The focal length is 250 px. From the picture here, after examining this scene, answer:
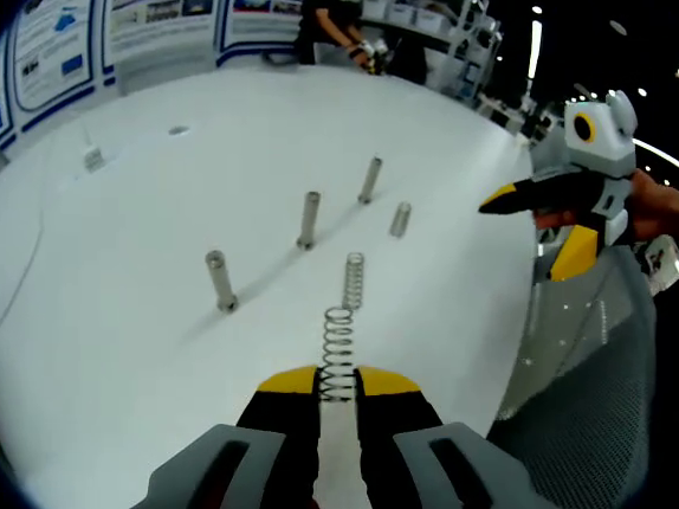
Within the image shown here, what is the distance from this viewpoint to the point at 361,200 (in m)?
0.297

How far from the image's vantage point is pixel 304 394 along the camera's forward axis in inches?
3.16

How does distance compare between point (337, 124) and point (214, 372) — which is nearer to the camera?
point (214, 372)

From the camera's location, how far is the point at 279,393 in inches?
3.11

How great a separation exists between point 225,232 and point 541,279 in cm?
43.0

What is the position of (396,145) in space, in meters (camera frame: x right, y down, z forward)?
(0.114, -0.214, 0.452)

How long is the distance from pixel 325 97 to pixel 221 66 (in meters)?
1.830

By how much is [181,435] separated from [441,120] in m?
0.974

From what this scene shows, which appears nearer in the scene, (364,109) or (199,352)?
(199,352)

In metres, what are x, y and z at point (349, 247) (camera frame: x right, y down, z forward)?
(0.010, -0.006, 0.247)

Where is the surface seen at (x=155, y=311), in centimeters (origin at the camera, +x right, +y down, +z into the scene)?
(-14.7, 4.7, 15.8)

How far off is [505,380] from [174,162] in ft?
1.567

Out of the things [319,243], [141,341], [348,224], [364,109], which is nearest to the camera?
[141,341]

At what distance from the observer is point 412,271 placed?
0.800 feet

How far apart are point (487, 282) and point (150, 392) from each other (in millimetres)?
342

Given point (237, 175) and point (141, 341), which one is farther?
point (237, 175)

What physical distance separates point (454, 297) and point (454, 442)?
0.206m

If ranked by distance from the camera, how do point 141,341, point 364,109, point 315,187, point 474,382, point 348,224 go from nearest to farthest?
point 141,341, point 474,382, point 348,224, point 315,187, point 364,109

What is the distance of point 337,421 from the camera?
143 millimetres

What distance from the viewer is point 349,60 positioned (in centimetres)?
123.9

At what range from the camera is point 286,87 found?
2.038ft

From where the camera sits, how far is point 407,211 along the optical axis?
29.1 cm

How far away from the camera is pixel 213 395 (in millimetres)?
134
